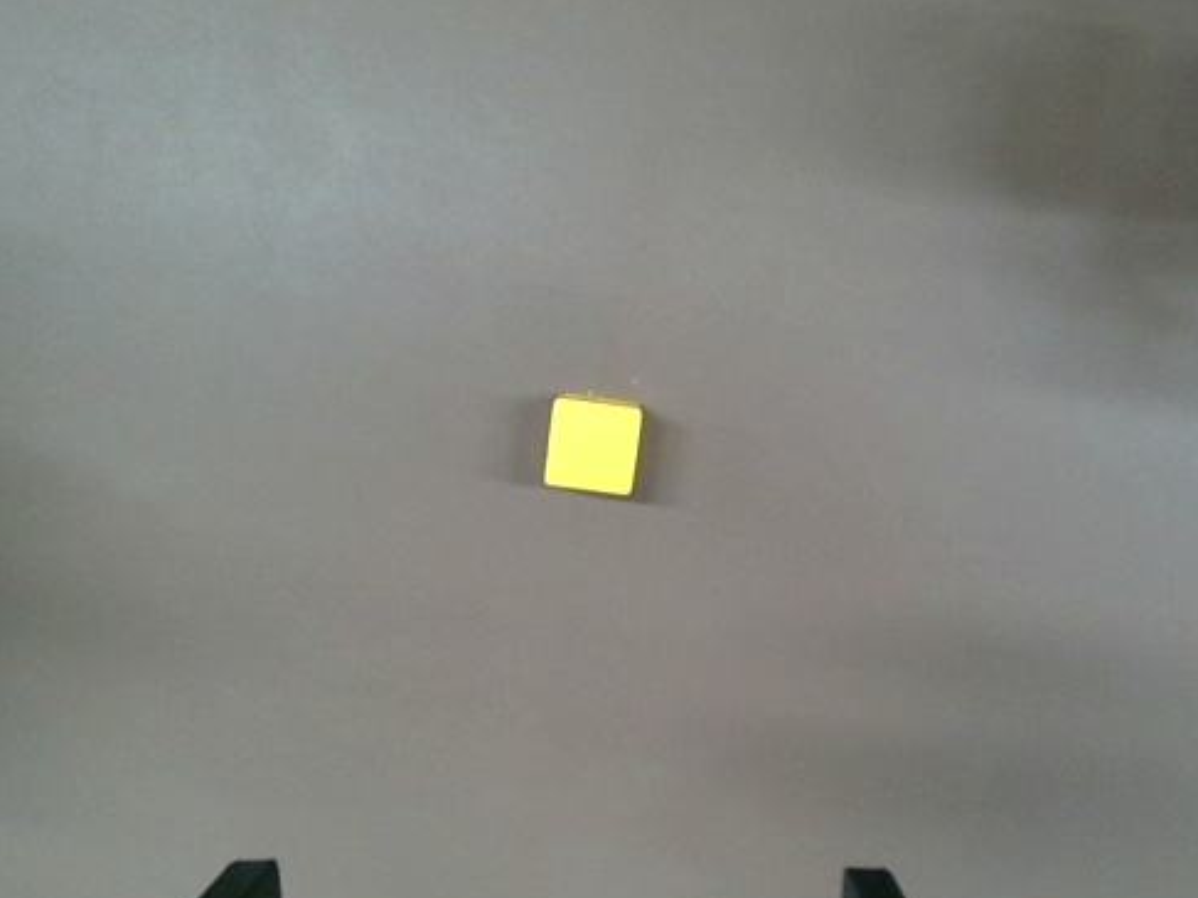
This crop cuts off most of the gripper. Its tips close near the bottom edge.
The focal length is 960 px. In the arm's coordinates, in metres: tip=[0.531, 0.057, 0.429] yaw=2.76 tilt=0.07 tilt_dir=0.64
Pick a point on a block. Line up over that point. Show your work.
Block: at (591, 444)
Going straight down, the gripper lands at: (635, 518)
Offset right in the image ≈ -0.023 m
Offset up in the image ≈ 0.049 m
Image right, in the arm's axes = (cos(yaw), sin(yaw)) = (cos(2.76), sin(2.76)) = (-0.928, 0.372)
Image up, in the arm's axes = (-sin(yaw), cos(yaw)) = (-0.372, -0.928)
Move = offset right × image right + offset up × image up = -0.023 × (-0.928, 0.372) + 0.049 × (-0.372, -0.928) = (0.003, -0.054) m
Target = tip + move = (0.531, 0.057) + (0.003, -0.054) = (0.534, 0.003) m
Length of the move = √(0.003² + (-0.054)²) = 0.054 m
Lined up before the move (within 0.02 m)? 0.054 ≥ 0.02, so no
